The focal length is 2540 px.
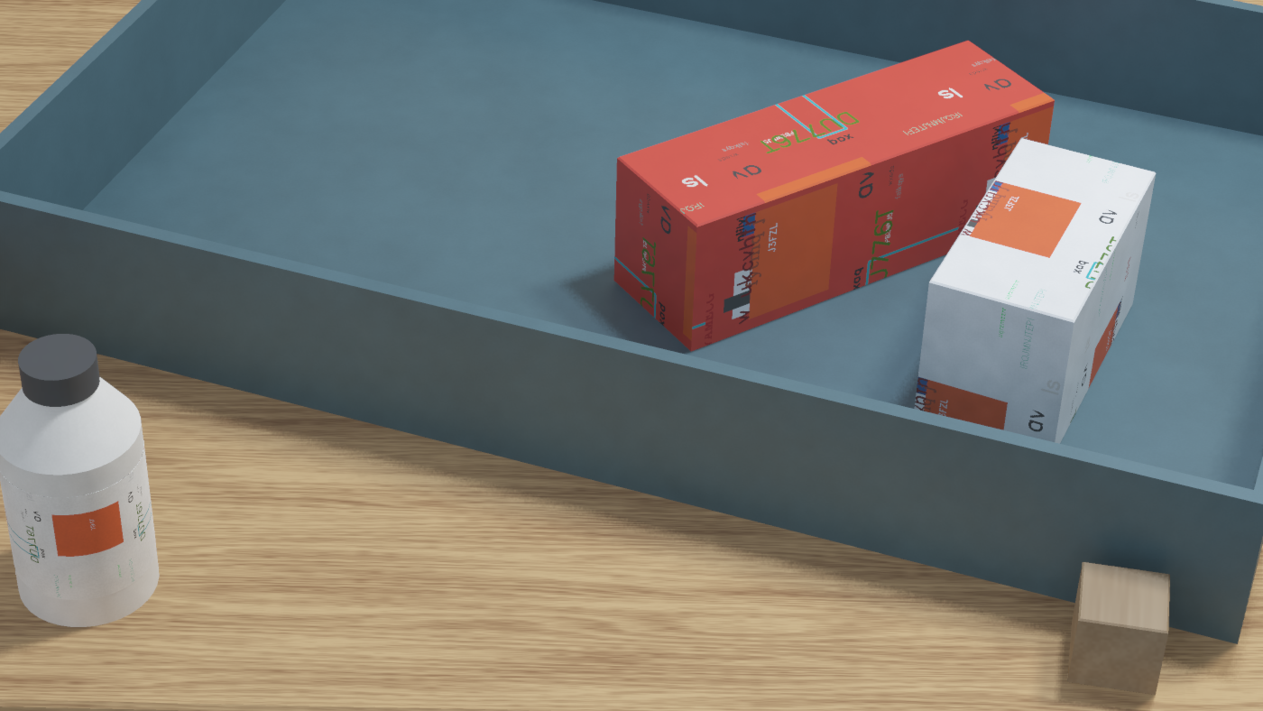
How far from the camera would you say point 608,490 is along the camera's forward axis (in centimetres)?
111.1

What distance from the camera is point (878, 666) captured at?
3.372 feet

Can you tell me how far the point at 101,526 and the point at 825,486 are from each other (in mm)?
300

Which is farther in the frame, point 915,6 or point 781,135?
point 915,6

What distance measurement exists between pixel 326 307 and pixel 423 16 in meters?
0.359

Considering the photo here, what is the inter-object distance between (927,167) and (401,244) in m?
0.260

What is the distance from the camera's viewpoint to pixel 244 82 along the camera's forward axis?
1368mm

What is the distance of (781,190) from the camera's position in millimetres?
1167

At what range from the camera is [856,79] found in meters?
1.246

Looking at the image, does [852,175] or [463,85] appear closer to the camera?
[852,175]

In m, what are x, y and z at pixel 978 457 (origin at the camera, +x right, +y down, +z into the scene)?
(0.141, 0.042, 1.034)

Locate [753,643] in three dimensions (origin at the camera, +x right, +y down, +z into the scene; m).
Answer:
(0.050, 0.118, 1.036)

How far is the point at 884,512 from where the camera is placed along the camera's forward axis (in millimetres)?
1068

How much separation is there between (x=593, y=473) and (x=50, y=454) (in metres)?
0.246

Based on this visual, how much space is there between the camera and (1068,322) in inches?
42.72

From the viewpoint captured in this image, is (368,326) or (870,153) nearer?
(368,326)

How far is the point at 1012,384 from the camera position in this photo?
3.663ft
